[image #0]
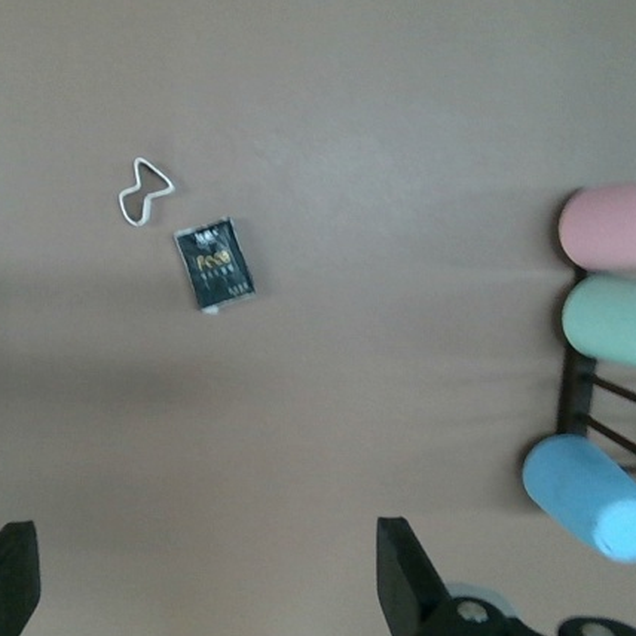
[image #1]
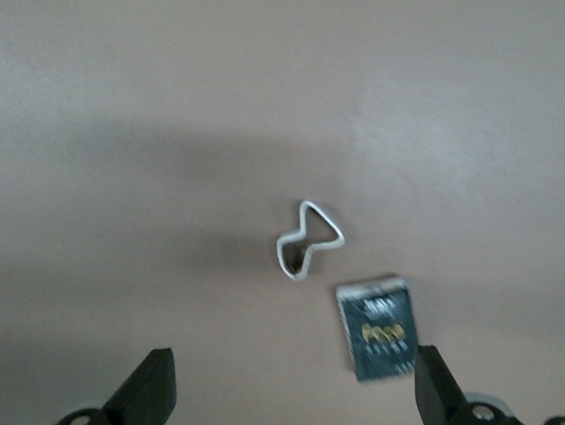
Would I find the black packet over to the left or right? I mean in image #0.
left
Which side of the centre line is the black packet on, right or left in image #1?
right
